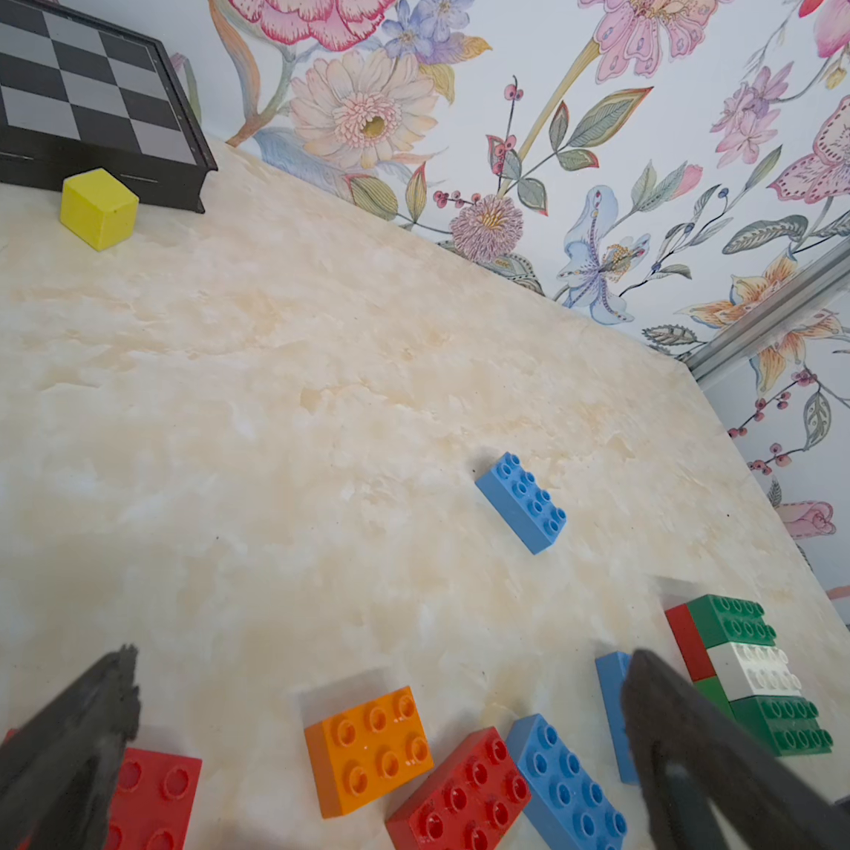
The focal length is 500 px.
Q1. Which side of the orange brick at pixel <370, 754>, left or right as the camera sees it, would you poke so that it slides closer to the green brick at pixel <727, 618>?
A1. left

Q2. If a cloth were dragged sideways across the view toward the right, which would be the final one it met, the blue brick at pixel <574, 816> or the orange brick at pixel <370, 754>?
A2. the blue brick

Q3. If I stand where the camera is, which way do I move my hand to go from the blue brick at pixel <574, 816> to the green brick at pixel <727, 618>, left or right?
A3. right

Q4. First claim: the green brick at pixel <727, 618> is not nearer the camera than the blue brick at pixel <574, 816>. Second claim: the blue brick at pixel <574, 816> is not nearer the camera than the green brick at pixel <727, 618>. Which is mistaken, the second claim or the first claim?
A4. the second claim

